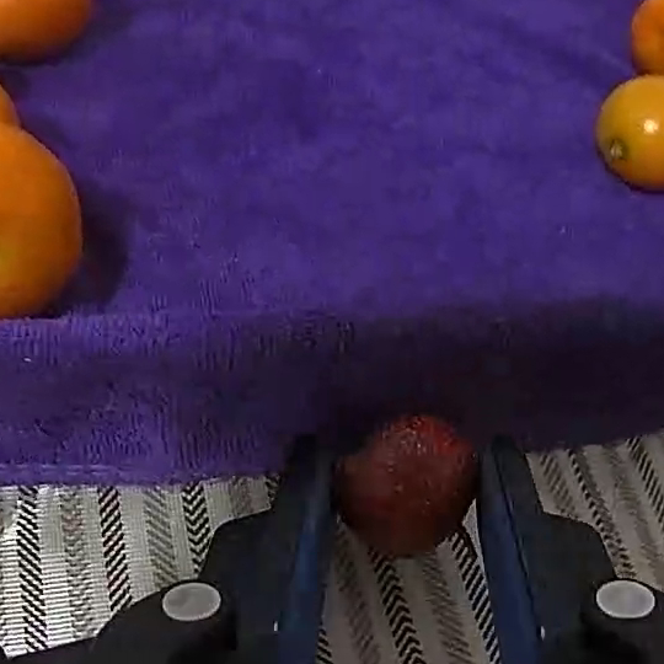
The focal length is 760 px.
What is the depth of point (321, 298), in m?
0.162
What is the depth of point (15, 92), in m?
0.184
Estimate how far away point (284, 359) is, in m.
0.115
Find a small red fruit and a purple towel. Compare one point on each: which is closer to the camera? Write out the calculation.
Small red fruit: pixel (407, 478), depth ≈ 11.2 cm
Purple towel: pixel (319, 150), depth ≈ 19.5 cm
Depths: 11.2 < 19.5
Closer: small red fruit
